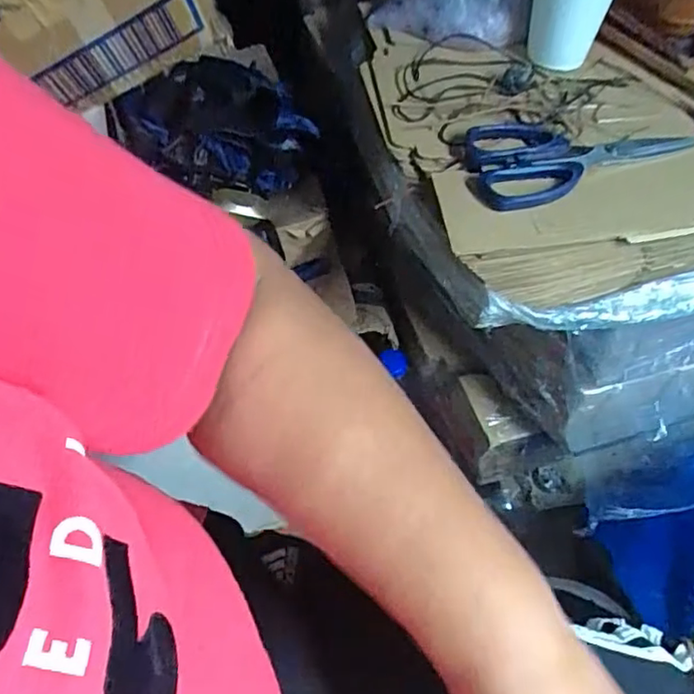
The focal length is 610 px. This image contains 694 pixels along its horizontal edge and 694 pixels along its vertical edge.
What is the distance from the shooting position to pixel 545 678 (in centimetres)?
21.9

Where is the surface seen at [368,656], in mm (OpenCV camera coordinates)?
(11, 154, 301)

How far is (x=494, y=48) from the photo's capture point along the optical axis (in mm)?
537

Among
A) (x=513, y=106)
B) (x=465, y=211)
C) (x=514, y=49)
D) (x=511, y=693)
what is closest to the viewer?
(x=511, y=693)

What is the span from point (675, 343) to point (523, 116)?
21.1 centimetres

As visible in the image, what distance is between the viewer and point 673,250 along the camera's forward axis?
0.429 metres

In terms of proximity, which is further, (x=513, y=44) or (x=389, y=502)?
(x=513, y=44)

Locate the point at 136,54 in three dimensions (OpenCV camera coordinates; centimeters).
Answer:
(-15.0, -20.9, 44.7)

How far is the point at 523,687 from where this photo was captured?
218 millimetres

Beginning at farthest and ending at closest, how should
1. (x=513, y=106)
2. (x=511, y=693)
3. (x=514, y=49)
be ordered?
(x=514, y=49)
(x=513, y=106)
(x=511, y=693)

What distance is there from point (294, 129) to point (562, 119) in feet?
0.746

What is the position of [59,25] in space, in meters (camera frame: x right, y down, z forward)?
(-0.182, -0.204, 0.399)

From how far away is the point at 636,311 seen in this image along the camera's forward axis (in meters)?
0.430

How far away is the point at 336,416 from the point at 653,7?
46.8 cm

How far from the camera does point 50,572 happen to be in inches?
5.60

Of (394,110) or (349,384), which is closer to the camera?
(349,384)

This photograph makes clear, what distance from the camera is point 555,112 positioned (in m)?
0.490

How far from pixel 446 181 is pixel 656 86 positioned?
0.208 m

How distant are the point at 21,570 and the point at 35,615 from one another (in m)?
0.010

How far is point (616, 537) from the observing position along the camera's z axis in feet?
2.135

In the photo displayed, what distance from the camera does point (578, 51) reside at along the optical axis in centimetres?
53.1

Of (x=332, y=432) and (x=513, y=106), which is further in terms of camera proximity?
(x=513, y=106)

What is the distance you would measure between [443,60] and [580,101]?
4.72 inches
